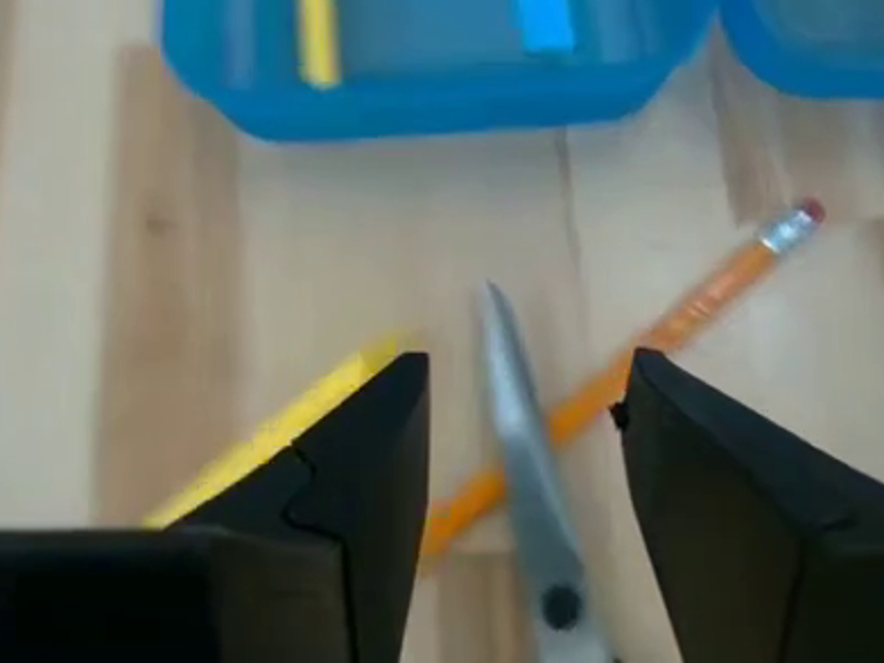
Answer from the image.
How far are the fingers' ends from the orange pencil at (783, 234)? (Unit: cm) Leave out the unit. 12.2
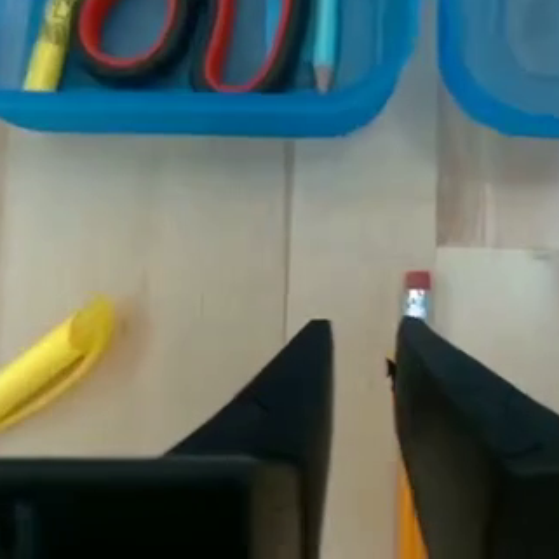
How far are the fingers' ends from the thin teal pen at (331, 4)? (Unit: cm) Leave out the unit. 11.4
